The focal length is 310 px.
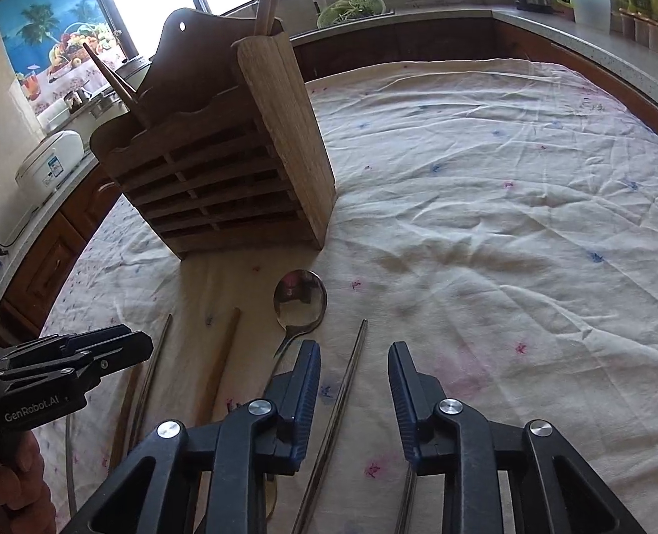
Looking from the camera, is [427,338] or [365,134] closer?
[427,338]

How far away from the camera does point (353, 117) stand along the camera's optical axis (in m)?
0.326

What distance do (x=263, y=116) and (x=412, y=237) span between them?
0.112 meters

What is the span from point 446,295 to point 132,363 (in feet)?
0.615

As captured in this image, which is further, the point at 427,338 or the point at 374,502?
the point at 427,338

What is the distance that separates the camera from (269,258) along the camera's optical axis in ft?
0.701

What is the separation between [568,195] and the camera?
16.2cm

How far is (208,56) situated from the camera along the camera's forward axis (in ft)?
0.528

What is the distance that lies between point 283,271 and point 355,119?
21.7 centimetres

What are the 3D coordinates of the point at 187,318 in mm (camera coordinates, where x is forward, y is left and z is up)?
(202, 102, -36)

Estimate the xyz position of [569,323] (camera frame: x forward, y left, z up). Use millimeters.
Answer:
(116, -118, -28)

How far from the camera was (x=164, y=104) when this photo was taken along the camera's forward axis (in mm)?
191

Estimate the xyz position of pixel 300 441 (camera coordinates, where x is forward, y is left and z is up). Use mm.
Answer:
(70, 8, -45)

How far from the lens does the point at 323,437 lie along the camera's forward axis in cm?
12.6

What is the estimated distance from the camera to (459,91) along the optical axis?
0.303 metres

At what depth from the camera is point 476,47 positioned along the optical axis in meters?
0.782

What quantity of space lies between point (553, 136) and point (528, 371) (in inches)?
8.82

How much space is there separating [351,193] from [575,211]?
16.6cm

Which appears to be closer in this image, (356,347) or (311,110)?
(356,347)

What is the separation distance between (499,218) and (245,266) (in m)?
0.176

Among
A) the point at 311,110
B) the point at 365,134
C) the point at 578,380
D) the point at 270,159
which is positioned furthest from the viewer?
the point at 365,134

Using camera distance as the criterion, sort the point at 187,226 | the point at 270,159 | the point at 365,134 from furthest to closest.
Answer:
the point at 365,134
the point at 187,226
the point at 270,159

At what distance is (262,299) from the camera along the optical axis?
0.192 m
